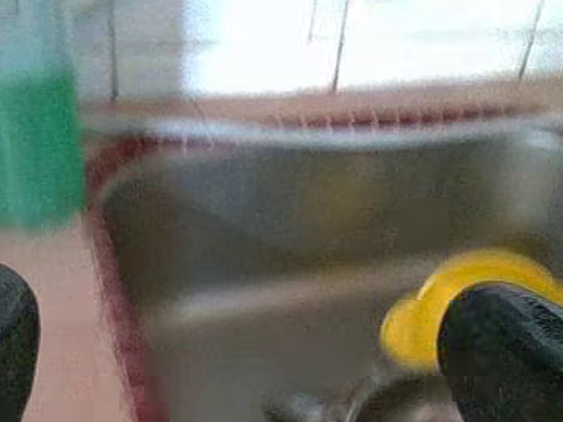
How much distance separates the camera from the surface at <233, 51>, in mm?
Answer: 519 mm
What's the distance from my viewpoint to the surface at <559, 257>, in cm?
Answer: 55.5 cm
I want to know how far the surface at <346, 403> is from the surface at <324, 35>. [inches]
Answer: 11.6 in
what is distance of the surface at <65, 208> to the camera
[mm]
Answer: 330 mm
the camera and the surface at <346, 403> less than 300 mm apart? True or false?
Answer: false
